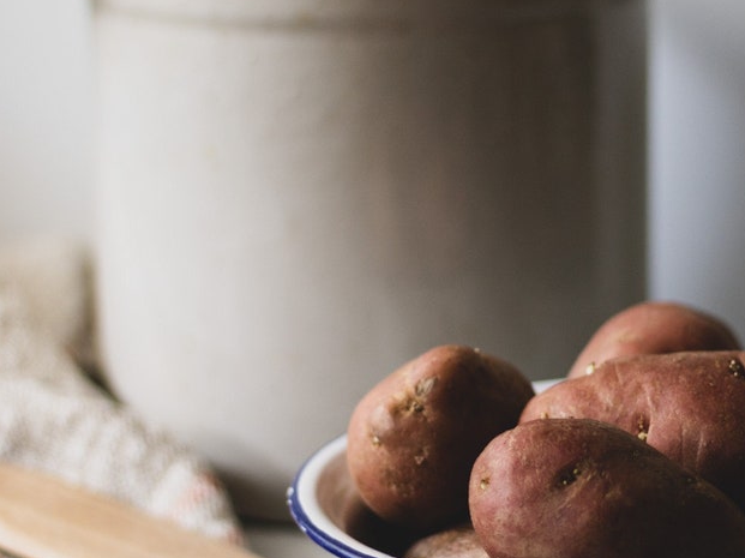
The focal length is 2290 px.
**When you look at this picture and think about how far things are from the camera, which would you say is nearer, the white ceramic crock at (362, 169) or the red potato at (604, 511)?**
the red potato

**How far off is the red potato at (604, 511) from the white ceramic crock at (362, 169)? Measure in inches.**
8.9 inches

